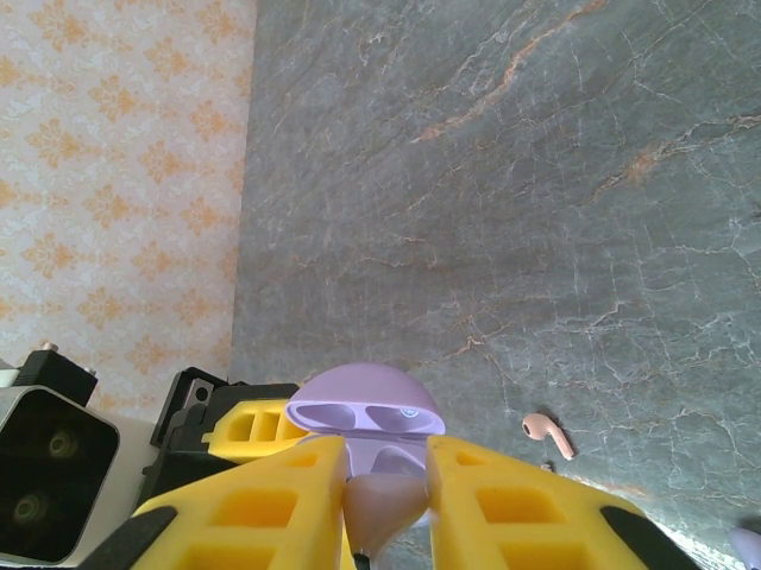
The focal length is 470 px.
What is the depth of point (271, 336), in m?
0.573
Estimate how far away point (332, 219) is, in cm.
47.1
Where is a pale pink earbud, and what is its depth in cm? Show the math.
Position in the image: (538, 426)
Opposite edges: (524, 418), (571, 447)
Size in pixels = sqrt((571 - 524)**2 + (447 - 418)**2) = 55 px
Real size ~ 3.0 cm
Distance from the camera = focal length * real size / size in pixels = 470 * 3.0 / 55 = 25.6 cm
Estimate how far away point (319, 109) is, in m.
0.496
